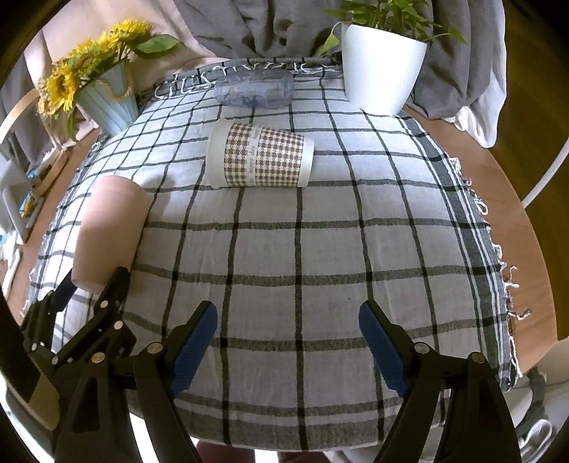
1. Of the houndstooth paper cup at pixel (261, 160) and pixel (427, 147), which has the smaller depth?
The houndstooth paper cup at pixel (261, 160) sits closer.
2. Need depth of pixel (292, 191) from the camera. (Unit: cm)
I'd say 21.8 cm.
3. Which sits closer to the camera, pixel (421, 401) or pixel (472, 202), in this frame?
Pixel (421, 401) is in front.
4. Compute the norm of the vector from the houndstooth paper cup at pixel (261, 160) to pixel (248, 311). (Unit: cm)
About 12.5 cm, straight-line.
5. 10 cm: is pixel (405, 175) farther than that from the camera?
Yes
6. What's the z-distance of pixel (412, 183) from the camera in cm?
Depth: 21.8 cm.
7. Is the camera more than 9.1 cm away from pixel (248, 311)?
Yes
